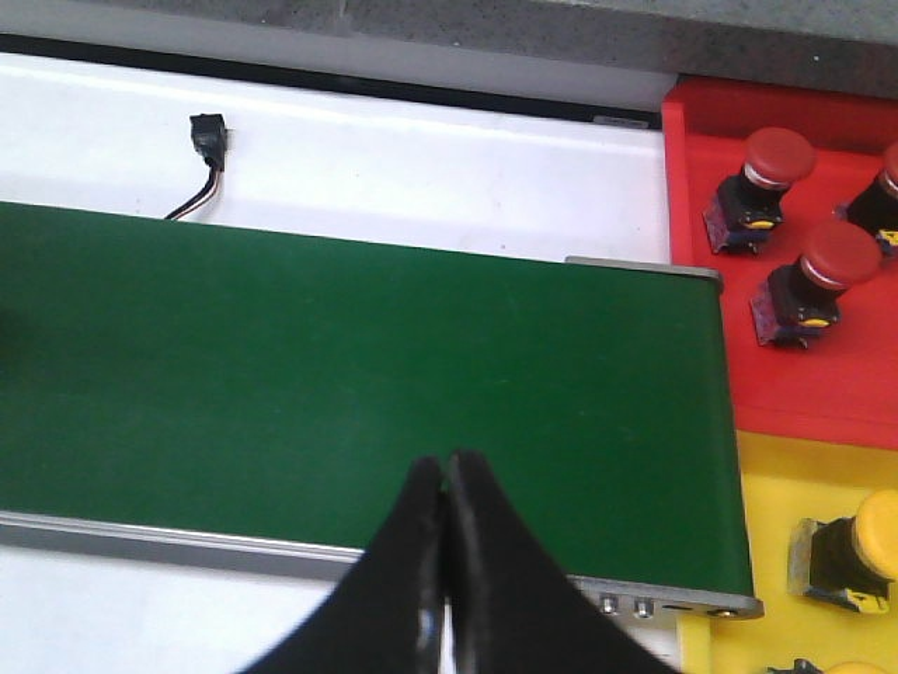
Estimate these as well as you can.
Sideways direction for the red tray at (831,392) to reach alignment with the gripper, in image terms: left.
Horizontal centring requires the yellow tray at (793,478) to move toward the left.
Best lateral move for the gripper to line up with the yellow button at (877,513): right.
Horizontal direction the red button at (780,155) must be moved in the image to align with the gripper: left.
